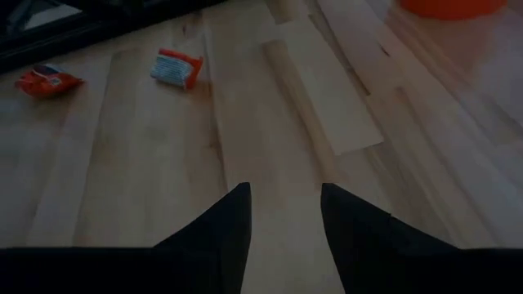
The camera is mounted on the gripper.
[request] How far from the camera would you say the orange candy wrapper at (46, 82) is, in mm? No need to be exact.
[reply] 317
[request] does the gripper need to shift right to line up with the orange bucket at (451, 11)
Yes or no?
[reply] Yes
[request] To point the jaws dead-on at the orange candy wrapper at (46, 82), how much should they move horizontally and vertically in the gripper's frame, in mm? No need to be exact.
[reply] left: 273 / up: 20
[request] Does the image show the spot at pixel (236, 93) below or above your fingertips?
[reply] Above
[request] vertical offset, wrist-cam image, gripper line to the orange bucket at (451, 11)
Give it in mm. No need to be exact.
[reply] up: 93
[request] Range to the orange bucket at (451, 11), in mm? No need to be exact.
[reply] 272
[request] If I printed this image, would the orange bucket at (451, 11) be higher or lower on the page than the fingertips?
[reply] Higher
